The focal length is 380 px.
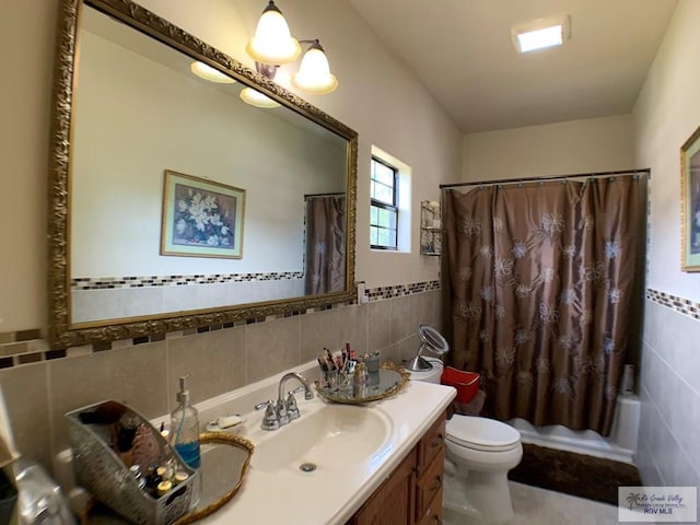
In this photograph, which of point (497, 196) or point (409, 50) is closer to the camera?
point (409, 50)

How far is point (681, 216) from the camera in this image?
1.68 meters

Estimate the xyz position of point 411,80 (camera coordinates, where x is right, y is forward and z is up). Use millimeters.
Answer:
(397, 2428, 1169)

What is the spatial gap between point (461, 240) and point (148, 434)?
2.61 meters

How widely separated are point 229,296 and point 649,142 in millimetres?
2763

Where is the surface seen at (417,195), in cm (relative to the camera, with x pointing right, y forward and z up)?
(46, 256, 46)

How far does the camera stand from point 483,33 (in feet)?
6.63

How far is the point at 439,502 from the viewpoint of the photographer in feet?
4.86

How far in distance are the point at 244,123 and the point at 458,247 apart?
2.15 m

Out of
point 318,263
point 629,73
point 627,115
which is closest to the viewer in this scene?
point 318,263

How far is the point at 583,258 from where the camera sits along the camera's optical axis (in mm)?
2594

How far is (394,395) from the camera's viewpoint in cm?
143

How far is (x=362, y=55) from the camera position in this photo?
1.89 m

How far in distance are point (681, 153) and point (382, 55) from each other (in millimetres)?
1506

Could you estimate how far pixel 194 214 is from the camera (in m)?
1.11

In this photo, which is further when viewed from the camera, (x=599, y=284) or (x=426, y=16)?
(x=599, y=284)

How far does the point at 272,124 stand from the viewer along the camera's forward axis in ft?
4.50

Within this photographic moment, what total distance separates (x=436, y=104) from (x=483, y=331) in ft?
5.81

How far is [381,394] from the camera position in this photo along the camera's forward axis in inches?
54.0

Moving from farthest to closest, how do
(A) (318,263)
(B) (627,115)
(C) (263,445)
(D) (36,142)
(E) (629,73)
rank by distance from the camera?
(B) (627,115) > (E) (629,73) > (A) (318,263) > (C) (263,445) > (D) (36,142)

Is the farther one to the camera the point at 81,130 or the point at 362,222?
the point at 362,222

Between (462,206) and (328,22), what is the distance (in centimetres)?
177

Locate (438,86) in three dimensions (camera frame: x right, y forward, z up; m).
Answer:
(0.61, 2.63, 1.22)
